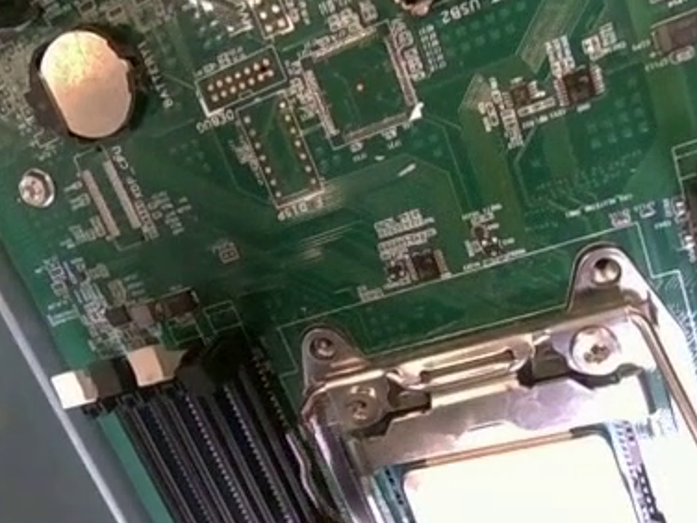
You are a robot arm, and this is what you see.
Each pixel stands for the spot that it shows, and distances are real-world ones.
Can you estimate how far pixel column 89, row 177 is from pixel column 69, row 505? Use a full sentence. A straight line from pixel column 69, row 505 to pixel column 89, row 177 would be 75 mm long.
Can you estimate how far pixel column 447, row 165 is from pixel column 418, row 25? Use a full sentence. A straight line from pixel column 418, row 25 to pixel column 447, row 165 would be 25 mm long.
Can you estimate how far pixel column 527, row 357 is from pixel column 290, row 388? Use a full sentence. A straight line from pixel column 290, row 388 to pixel column 527, row 357 would be 51 mm long.
Which is nearer in depth, pixel column 290, row 388 or pixel column 418, row 25? Use a full sentence. Between pixel column 290, row 388 and pixel column 418, row 25, the one that comes first in depth is pixel column 418, row 25.
what depth is pixel column 527, row 357 at
Use a full sentence. Pixel column 527, row 357 has a depth from the camera of 139 mm.
How far is pixel column 89, row 177 from where the picture was taken? Use a full sentence. The camera sees pixel column 89, row 177 at a depth of 152 mm.
What's the camera's distance to pixel column 468, row 488? Use a full sentence. The range from the camera to pixel column 468, row 488 is 149 mm.
How far into the scene is pixel column 69, row 505, counting from the camera? Use a full sentence. The estimated depth of pixel column 69, row 505 from the camera is 160 mm.
